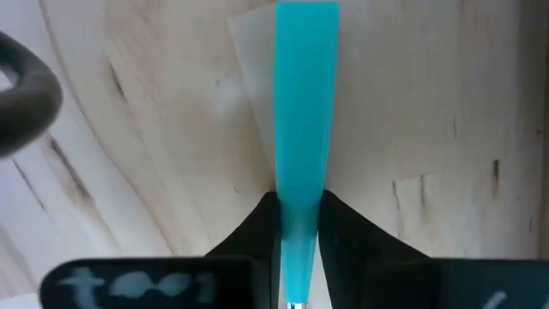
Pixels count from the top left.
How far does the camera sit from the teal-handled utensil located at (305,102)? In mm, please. It's about 87 mm away.
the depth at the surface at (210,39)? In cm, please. I'd estimate 9.6 cm.
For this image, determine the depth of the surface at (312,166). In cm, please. It's roughly 9.5 cm from the lens.
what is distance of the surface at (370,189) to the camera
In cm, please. The depth is 11.5 cm.
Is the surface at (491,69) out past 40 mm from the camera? yes
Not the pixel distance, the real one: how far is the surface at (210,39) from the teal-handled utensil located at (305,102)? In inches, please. That's roughly 1.6 in.
